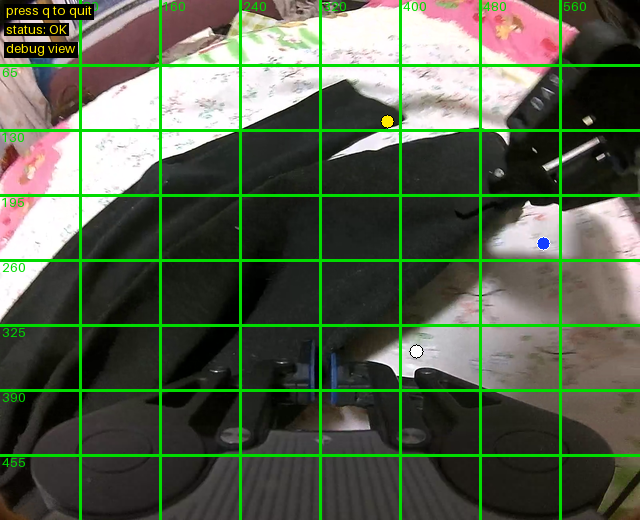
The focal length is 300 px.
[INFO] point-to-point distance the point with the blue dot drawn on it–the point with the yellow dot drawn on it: 235 mm
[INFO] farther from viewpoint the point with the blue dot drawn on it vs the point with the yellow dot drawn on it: The point with the yellow dot drawn on it
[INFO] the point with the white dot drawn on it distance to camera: 172 mm
